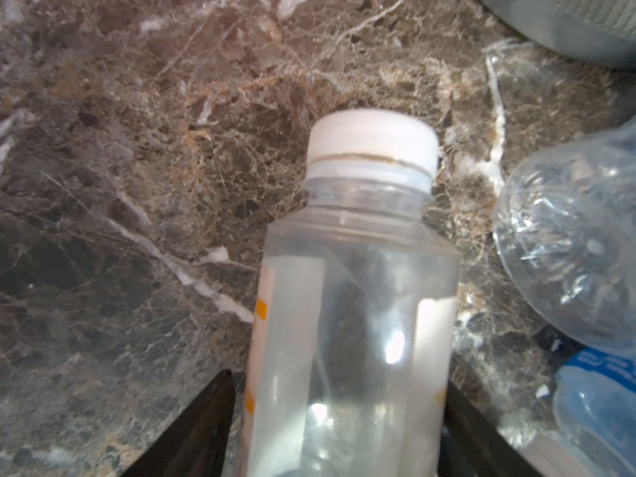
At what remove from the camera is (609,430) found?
0.081 meters

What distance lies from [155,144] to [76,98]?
0.037 metres

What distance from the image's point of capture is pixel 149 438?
0.115m

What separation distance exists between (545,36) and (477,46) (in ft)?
0.090

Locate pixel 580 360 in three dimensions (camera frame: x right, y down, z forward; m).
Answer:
(0.099, 0.043, 0.099)

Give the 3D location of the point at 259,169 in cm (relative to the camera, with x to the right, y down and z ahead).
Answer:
(-2.5, -2.7, 11.3)

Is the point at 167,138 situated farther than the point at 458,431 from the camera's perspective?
Yes

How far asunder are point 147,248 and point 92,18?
0.302ft

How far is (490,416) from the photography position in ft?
0.383

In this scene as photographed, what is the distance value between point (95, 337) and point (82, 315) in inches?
0.40

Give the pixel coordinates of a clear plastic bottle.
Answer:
(357, 330)

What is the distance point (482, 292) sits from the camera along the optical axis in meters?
0.115

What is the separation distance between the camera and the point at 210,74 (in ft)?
0.368

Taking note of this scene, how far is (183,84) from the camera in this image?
0.112 m

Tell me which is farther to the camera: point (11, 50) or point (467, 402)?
point (11, 50)

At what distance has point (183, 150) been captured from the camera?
113 mm

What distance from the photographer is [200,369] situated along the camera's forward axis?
11.5 cm

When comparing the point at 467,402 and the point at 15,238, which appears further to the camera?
the point at 15,238
